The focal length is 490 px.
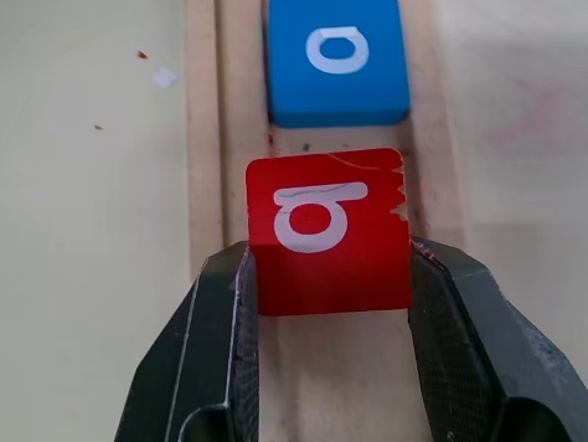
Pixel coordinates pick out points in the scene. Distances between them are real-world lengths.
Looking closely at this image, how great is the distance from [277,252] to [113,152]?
5.0 centimetres

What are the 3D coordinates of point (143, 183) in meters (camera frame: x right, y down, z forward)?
(-0.035, -0.009, 0.112)

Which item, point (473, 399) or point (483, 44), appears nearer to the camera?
point (473, 399)

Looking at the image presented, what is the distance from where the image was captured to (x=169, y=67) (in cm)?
11.8

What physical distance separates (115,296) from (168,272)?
1.2 cm

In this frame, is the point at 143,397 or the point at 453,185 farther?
the point at 453,185

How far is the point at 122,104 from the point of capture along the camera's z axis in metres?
0.116

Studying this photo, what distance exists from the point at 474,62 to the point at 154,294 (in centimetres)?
9.2

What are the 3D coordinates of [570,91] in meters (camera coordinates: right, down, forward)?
(0.066, -0.031, 0.117)

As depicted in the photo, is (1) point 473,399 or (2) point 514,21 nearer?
(1) point 473,399

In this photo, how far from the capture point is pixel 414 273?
0.293 ft

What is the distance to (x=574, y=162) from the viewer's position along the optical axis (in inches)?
4.44

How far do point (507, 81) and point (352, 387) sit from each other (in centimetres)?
8.0

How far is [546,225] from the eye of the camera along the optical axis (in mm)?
109

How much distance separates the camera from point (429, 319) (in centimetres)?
8.1

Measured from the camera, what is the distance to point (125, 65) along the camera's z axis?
4.66 inches

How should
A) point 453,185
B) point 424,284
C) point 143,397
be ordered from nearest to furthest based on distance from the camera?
point 143,397, point 424,284, point 453,185

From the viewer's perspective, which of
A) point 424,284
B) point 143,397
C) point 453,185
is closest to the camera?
point 143,397

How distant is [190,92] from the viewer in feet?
0.374

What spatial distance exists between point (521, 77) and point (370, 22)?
0.039 metres

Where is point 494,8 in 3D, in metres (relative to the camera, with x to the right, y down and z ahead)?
(0.050, -0.053, 0.121)

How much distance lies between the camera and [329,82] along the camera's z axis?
11.0 cm

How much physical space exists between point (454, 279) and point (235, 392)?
1.46 inches
